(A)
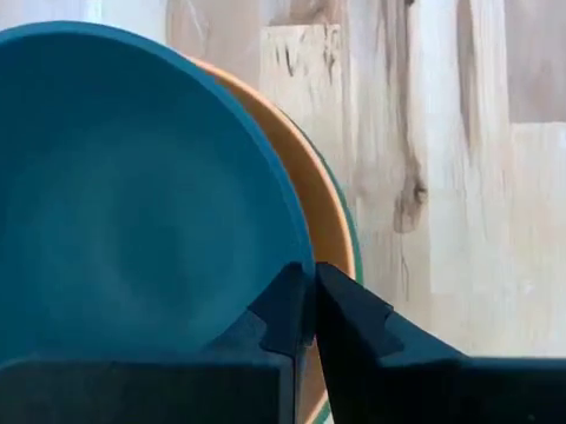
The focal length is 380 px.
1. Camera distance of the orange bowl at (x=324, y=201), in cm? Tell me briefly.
Looks like 13.1cm.
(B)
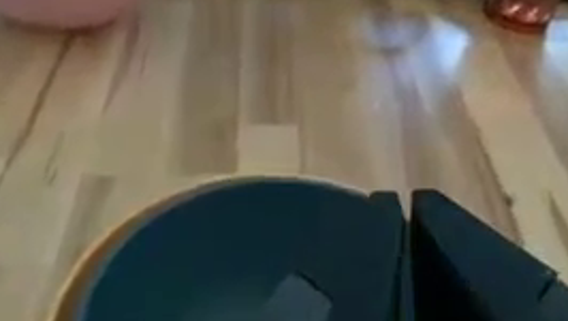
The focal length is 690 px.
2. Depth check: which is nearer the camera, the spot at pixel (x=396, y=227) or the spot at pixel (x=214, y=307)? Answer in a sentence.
The spot at pixel (x=396, y=227) is nearer.
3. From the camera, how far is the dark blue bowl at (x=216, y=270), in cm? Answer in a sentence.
The depth is 28.3cm.
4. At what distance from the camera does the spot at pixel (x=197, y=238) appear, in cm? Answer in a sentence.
The camera is 28.3cm from the spot at pixel (x=197, y=238).
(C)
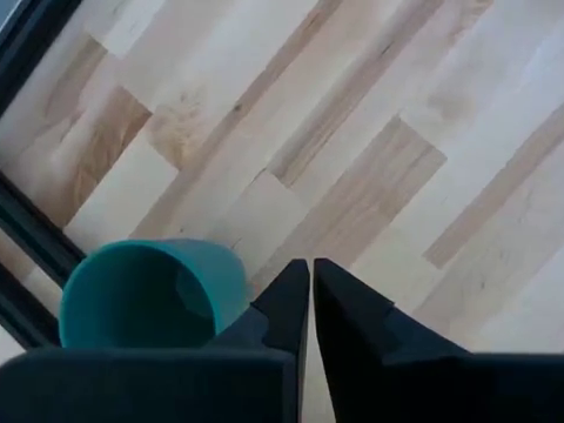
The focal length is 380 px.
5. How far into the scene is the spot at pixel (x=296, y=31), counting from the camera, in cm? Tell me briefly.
Depth: 26.6cm.
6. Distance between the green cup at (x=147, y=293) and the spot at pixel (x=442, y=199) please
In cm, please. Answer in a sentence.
That's roughly 20.3cm.
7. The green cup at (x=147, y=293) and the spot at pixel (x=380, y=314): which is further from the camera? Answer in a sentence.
The green cup at (x=147, y=293) is more distant.
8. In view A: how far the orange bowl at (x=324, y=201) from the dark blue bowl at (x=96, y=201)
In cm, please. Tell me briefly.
Roughly 8.7cm.
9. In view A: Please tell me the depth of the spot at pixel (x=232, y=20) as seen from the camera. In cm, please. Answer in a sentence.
The depth is 20.8cm.
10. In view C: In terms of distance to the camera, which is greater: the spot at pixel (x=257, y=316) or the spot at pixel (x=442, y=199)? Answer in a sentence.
The spot at pixel (x=442, y=199) is further away.
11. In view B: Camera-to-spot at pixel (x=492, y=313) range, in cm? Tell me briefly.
Roughly 6.6cm.
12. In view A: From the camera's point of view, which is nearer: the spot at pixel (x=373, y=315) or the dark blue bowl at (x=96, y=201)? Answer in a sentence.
It looks like the spot at pixel (x=373, y=315) is nearer.
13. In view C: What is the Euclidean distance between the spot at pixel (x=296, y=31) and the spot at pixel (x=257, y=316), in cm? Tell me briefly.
Straight line: 24.4cm.
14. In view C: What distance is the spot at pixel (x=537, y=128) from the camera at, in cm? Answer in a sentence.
The camera is 24.5cm from the spot at pixel (x=537, y=128).
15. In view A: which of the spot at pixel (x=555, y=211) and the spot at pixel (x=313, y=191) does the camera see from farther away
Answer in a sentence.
I'd go with the spot at pixel (x=555, y=211).
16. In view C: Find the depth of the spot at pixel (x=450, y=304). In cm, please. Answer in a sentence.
It's roughly 25.1cm from the lens.
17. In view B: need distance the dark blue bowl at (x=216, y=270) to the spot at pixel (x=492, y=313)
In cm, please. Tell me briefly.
approx 22.3cm
